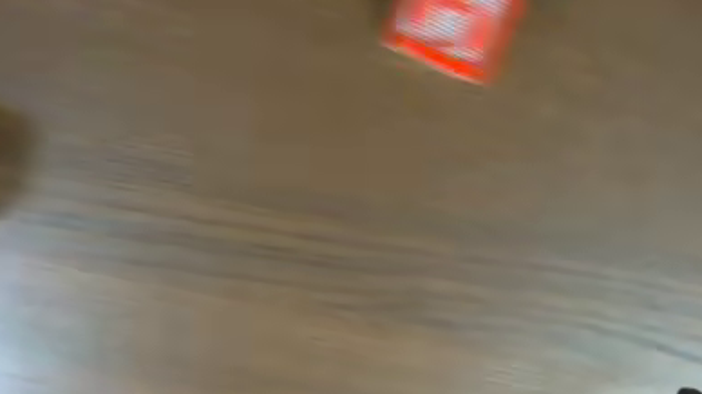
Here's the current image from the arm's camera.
Range to the point at (485, 179) in metres? Just the number. Answer: 0.225
Taking 0.14 m as the threshold, is the point at (22, 217) beyond it from the camera? Write 1 for yes and 0 for no. Answer: 1
How far is the point at (118, 82) located from the point at (485, 179) in metres? Just the number. Answer: 0.141
Where along the depth axis is the point at (118, 82), counting from the camera in metres? Just the number. Answer: 0.230
Checking: how far is the point at (590, 364) from my camera right now in metres? Just the number. Answer: 0.232
Find the distance between the point at (73, 176) and the point at (22, 217). Measure in metres. Just the number. Answer: 0.027
If I'm looking through this camera, how far away is the point at (221, 248) in metres? Just the number. Answer: 0.238
Roughly how far is the point at (221, 248) from the point at (657, 121) in the actual scene in metres? Just the number. Answer: 0.177
